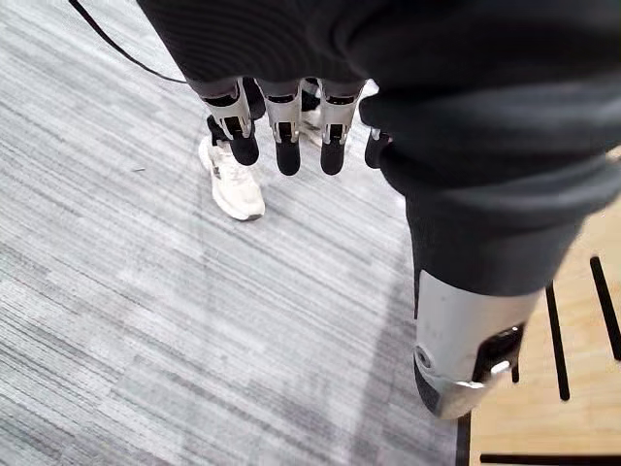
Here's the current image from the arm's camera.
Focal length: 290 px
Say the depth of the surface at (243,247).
About 67.4 centimetres from the camera.
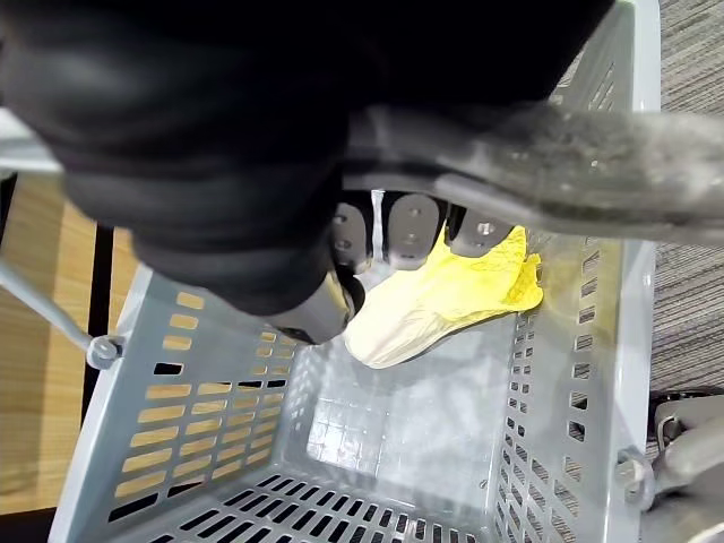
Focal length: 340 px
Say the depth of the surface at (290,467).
About 34.1 centimetres from the camera.
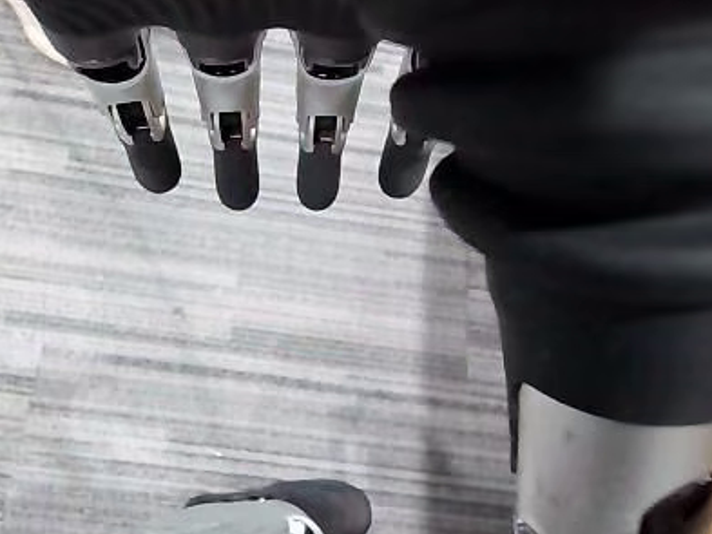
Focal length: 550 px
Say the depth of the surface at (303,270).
About 62.6 centimetres from the camera.
